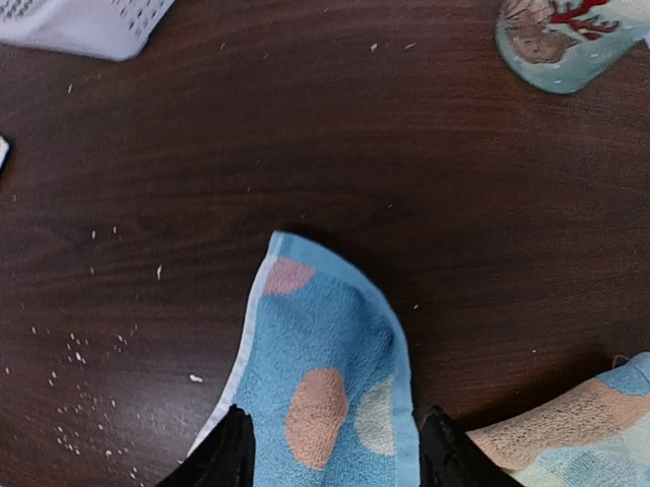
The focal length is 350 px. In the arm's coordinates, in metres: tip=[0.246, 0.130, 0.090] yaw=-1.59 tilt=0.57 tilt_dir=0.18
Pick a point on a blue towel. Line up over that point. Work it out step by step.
Blue towel: at (321, 374)
Where the gripper would land: (353, 373)
Error right in the image ~ -0.016 m
Error up in the image ~ 0.000 m
Image right, in the arm's axes = (cos(yaw), sin(yaw)) = (cos(-1.59), sin(-1.59)) = (-0.019, -1.000)
Image up, in the arm's axes = (-sin(yaw), cos(yaw)) = (1.000, -0.019)
Move = error right * image right + error up * image up = -0.016 * (-0.019, -1.000) + 0.000 * (1.000, -0.019) = (0.000, 0.016) m
Target = tip + move = (0.246, 0.130) + (0.000, 0.016) = (0.246, 0.146) m
Length of the move = sqrt(0.000**2 + 0.016**2) = 0.016 m
Lined up before the move (within 0.02 m)? 0.016 < 0.02, so yes
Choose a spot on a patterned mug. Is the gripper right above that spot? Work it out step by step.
Patterned mug: at (559, 43)
Where the gripper would land: (353, 373)
Error right in the image ~ 0.118 m
Error up in the image ~ 0.161 m
Image right, in the arm's axes = (cos(yaw), sin(yaw)) = (cos(-1.59), sin(-1.59)) = (-0.019, -1.000)
Image up, in the arm's axes = (-sin(yaw), cos(yaw)) = (1.000, -0.019)
Move = error right * image right + error up * image up = 0.118 * (-0.019, -1.000) + 0.161 * (1.000, -0.019) = (0.159, -0.121) m
Target = tip + move = (0.246, 0.130) + (0.159, -0.121) = (0.405, 0.009) m
Length of the move = sqrt(0.159**2 + (-0.121)**2) = 0.200 m
Lined up (within 0.02 m)? 0.200 >= 0.02, so no
